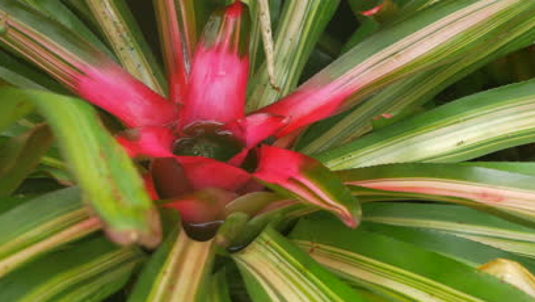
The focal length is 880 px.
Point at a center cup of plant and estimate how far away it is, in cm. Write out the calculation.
Pixel: (207, 142)
Endpoints: (176, 141), (243, 145)
Size in pixels = √((243 - 176)² + (145 - 141)²) = 67 px
True size ≈ 4.6 cm
Distance from the camera = focal length × true size / size in pixels = 880 × 4.6 / 67 = 60.4 cm
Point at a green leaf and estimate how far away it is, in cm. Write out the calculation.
Pixel: (101, 170)
Endpoints: (45, 92), (152, 246)
Size in pixels = √((152 - 45)² + (246 - 92)²) = 188 px
True size ≈ 8.7 cm
Distance from the camera = focal length × true size / size in pixels = 880 × 8.7 / 188 = 40.7 cm
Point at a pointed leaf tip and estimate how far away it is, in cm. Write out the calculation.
Pixel: (307, 183)
Endpoints: (258, 154), (359, 213)
Size in pixels = √((359 - 258)² + (213 - 154)²) = 117 px
True size ≈ 7.1 cm
Distance from the camera = focal length × true size / size in pixels = 880 × 7.1 / 117 = 53.4 cm
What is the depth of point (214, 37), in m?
0.618
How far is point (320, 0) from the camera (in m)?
0.725
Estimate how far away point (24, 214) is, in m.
0.507
